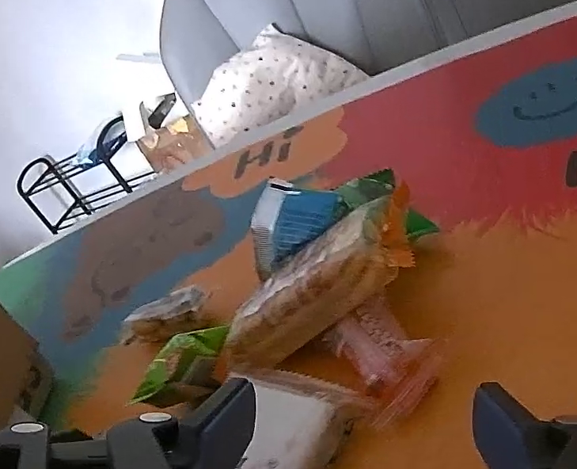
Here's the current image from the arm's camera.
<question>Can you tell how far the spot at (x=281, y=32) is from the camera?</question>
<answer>96.9cm</answer>
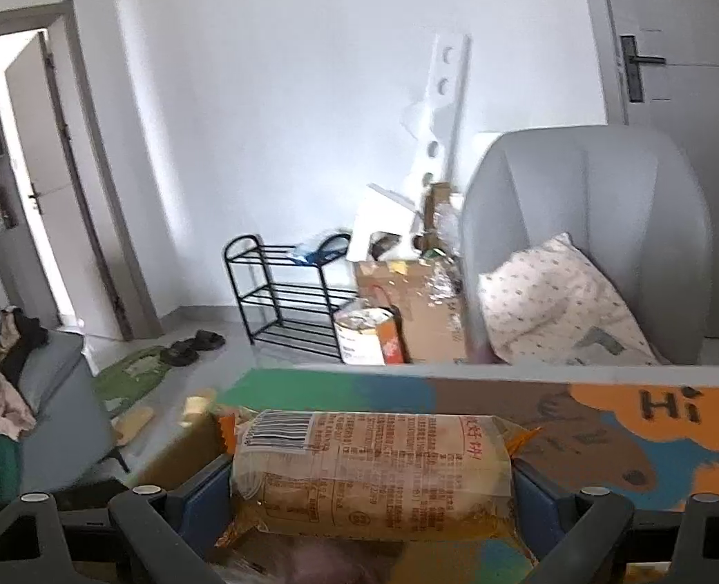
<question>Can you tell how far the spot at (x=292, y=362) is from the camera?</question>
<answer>217.9cm</answer>
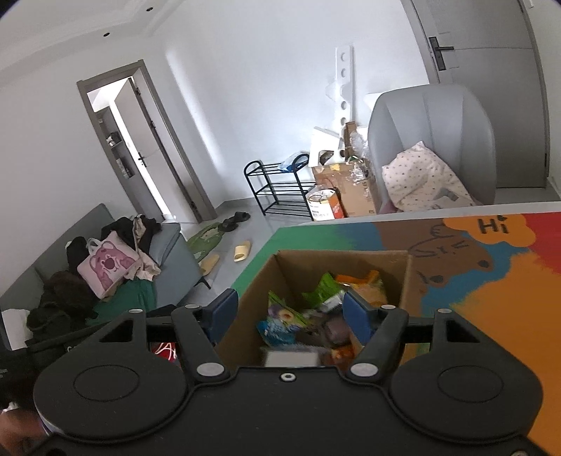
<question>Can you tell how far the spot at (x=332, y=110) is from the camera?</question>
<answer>176.8cm</answer>
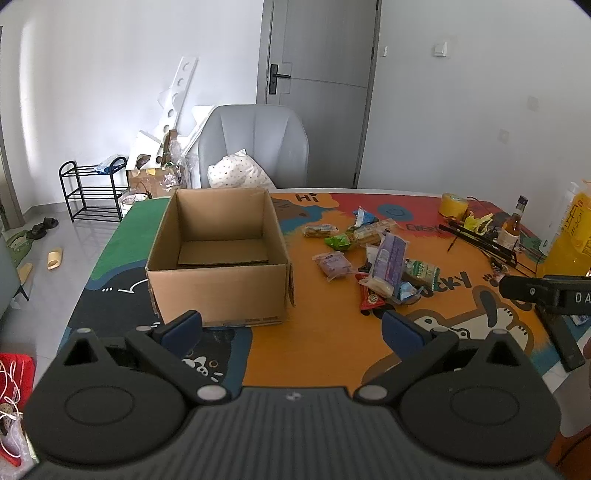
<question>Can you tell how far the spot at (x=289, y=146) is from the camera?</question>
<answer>112.9cm</answer>
